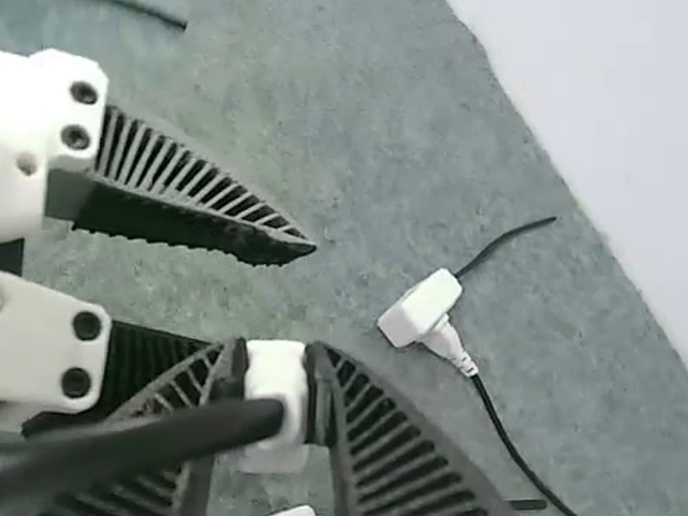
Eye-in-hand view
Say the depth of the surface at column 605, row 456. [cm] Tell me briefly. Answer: 41.1 centimeters.
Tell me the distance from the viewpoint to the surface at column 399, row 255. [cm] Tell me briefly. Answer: Close to 40.8 centimeters.
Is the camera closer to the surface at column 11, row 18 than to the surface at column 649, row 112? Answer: Yes.
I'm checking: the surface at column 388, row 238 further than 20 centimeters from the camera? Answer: Yes.
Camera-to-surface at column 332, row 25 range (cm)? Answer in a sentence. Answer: The surface at column 332, row 25 sits about 46.6 centimeters away.
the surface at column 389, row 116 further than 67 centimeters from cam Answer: No.
